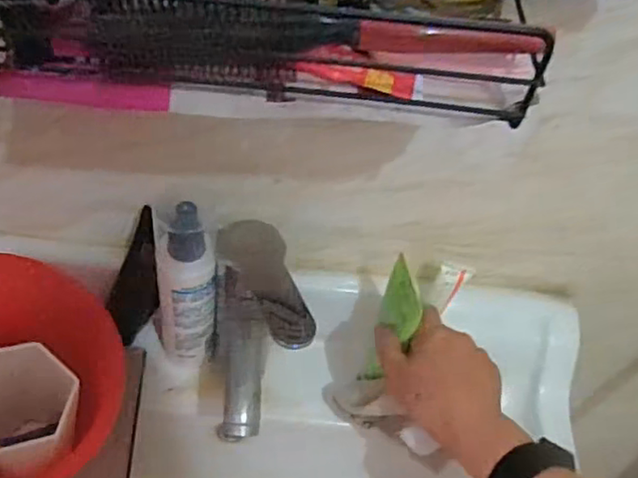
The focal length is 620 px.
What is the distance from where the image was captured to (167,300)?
479mm

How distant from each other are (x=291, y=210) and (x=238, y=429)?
0.183 m

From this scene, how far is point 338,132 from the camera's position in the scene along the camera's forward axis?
18.98 inches

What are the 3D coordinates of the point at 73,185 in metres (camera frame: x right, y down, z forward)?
(-0.205, -0.043, 0.507)

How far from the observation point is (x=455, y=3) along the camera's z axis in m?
0.374

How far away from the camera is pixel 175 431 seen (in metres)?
0.588

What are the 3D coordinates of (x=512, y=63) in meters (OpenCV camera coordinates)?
(0.094, -0.085, 0.339)

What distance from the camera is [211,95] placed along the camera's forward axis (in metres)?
0.315

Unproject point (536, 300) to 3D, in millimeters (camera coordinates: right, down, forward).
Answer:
(193, 59, 586)

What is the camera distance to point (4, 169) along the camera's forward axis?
19.17 inches

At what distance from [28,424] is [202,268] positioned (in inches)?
7.74

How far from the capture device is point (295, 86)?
0.324 m

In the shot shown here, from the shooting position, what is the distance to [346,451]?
0.590 meters

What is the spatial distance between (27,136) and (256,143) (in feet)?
0.569

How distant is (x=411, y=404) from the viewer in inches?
17.69

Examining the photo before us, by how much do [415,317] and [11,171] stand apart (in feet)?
1.114
